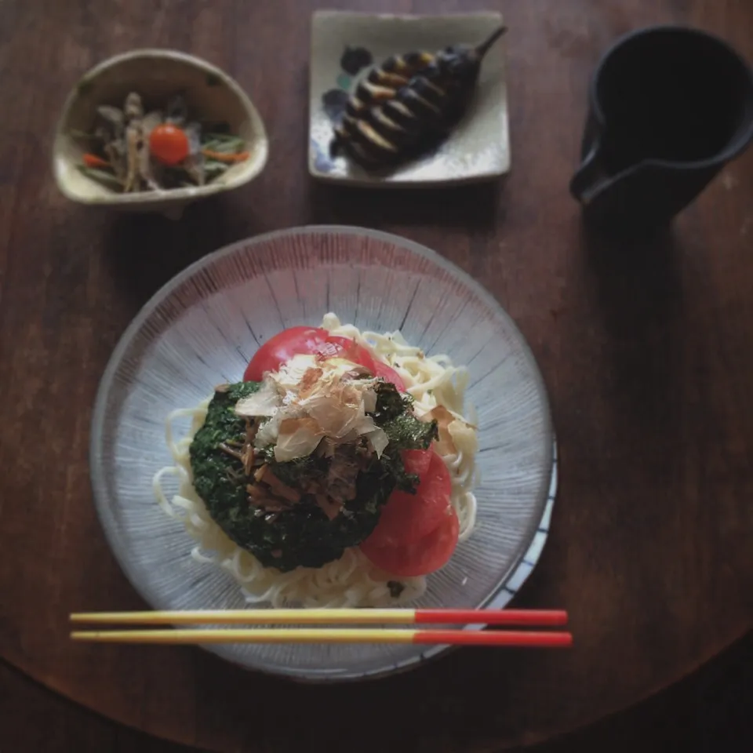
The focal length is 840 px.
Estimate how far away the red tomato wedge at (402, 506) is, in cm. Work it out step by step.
Edge pixels: (442, 460), (363, 551)
True size: about 5.6 cm
Size in the image = sqrt((442 - 363)^2 + (551 - 460)^2) = 121 px
Depth = focal length * true size / size in the image = 840 * 5.6 / 121 = 38.9 cm
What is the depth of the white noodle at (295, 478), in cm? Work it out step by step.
Edge pixels: (156, 474), (475, 472)
True size: about 15.8 cm
Size in the image = sqrt((475 - 156)^2 + (474 - 472)^2) = 319 px
Depth = focal length * true size / size in the image = 840 * 15.8 / 319 = 41.6 cm
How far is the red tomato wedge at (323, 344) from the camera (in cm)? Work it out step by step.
Edge pixels: (244, 371), (403, 381)
True size: about 7.8 cm
Size in the image = sqrt((403 - 244)^2 + (381 - 371)^2) = 159 px
Depth = focal length * true size / size in the image = 840 * 7.8 / 159 = 41.2 cm
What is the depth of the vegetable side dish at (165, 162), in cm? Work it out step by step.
Edge pixels: (77, 166), (247, 150)
True size: about 9.8 cm
Size in the image = sqrt((247 - 77)^2 + (166 - 150)^2) = 171 px
Depth = focal length * true size / size in the image = 840 * 9.8 / 171 = 48.1 cm
